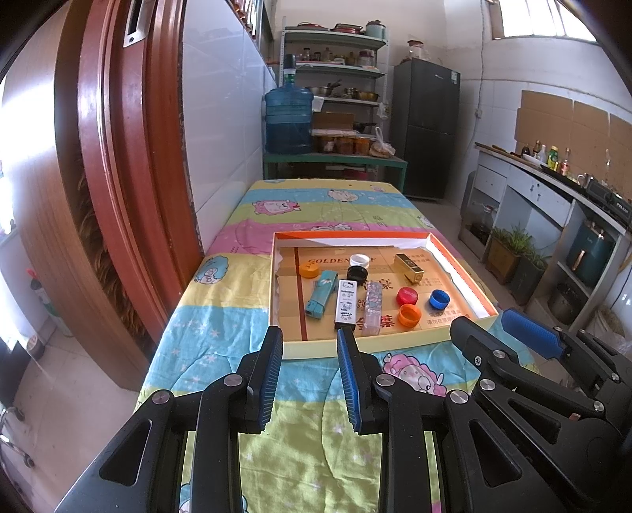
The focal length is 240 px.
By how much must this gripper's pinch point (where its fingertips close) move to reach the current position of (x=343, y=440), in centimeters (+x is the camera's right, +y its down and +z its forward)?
(2.9, 11.6, 4.6)

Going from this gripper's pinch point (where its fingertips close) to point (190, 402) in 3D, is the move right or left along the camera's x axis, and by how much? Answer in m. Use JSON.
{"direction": "left", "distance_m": 0.040}

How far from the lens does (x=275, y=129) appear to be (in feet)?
3.761

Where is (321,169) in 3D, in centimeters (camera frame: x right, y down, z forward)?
(8.2, -85.6, 193.8)

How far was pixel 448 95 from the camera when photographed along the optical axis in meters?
1.591

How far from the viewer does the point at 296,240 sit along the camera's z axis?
416mm

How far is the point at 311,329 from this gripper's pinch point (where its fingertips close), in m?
0.155

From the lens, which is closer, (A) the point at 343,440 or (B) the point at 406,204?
(A) the point at 343,440

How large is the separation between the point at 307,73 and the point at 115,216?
249.6 cm

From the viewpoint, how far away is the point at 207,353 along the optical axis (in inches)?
9.62

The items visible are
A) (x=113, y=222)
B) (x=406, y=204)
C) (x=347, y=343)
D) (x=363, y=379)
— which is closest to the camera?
(x=363, y=379)

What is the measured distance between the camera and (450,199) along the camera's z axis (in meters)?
2.253

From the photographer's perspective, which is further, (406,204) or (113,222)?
(406,204)

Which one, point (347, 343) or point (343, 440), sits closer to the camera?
point (347, 343)

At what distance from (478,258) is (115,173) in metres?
1.826

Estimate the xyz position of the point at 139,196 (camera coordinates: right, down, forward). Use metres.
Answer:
(-0.228, -0.099, 0.253)

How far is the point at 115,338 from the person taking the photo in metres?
0.431

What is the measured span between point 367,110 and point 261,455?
107.03 inches

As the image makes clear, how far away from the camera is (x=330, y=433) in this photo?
18.2cm

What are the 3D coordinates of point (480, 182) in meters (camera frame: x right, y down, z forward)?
(1.152, -0.606, 1.294)

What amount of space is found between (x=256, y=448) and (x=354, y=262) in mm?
287

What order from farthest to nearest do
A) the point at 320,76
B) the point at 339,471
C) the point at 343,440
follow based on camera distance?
the point at 320,76
the point at 343,440
the point at 339,471

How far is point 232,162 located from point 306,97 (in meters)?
0.793

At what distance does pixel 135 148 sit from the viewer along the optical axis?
8.45 inches

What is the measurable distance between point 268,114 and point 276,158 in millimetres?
258

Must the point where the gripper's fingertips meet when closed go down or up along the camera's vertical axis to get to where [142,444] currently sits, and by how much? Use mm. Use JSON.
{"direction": "down", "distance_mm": 16}

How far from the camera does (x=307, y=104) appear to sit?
1075 millimetres
